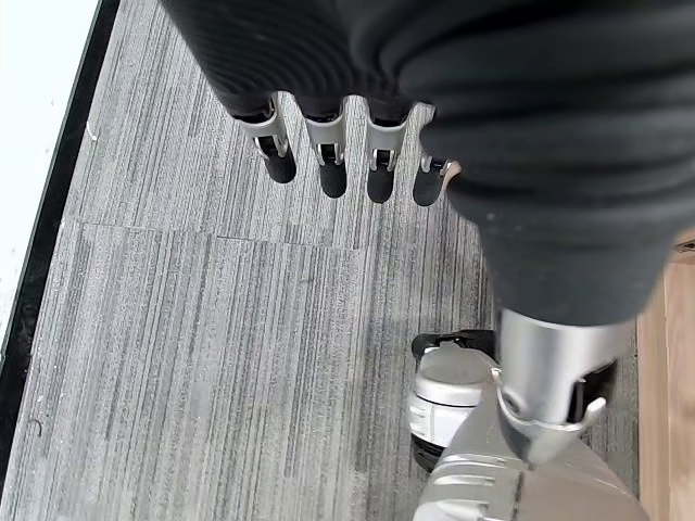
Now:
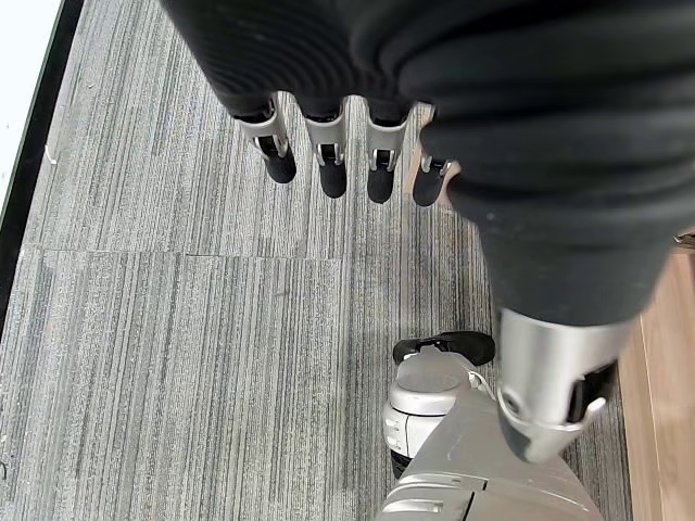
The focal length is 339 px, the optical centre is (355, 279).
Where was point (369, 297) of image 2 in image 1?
[391, 290]
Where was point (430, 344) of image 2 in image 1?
[449, 340]
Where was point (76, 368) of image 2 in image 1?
[110, 337]
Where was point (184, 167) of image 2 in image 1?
[218, 150]
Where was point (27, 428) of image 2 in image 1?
[62, 390]
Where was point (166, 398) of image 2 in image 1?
[193, 372]
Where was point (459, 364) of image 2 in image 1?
[482, 360]
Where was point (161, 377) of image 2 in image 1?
[189, 351]
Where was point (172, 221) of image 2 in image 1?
[205, 203]
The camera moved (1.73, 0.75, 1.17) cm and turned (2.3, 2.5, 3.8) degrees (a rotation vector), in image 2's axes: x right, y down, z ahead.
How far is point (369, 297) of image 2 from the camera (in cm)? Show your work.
Same point in image 1: (391, 290)
Lens distortion: small
Corrected for the turn = (391, 290) rotated by (-2.3, -2.5, -3.8) degrees = (377, 302)
Disparity in x = 377 - 369 = 8 px, too small to triangulate
Estimated depth ≈ 64.0 cm
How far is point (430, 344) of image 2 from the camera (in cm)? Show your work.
Same point in image 1: (449, 340)
Lens distortion: small
Corrected for the turn = (449, 340) rotated by (-2.3, -2.5, -3.8) degrees = (438, 347)
Disparity in x = 438 - 430 = 8 px, too small to triangulate
Estimated depth ≈ 60.3 cm
